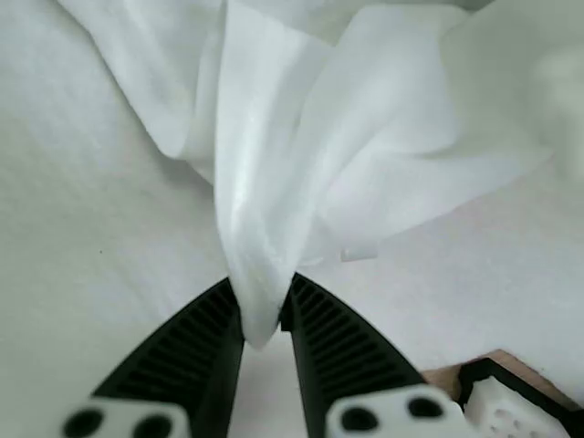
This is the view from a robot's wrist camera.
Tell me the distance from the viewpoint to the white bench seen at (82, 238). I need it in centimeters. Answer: 17.8 cm
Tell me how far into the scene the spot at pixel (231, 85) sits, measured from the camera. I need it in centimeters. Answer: 14.2 cm
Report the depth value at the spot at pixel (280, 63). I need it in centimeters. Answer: 14.3 cm
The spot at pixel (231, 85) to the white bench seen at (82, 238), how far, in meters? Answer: 0.095 m
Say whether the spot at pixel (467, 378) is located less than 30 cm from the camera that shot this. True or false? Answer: true
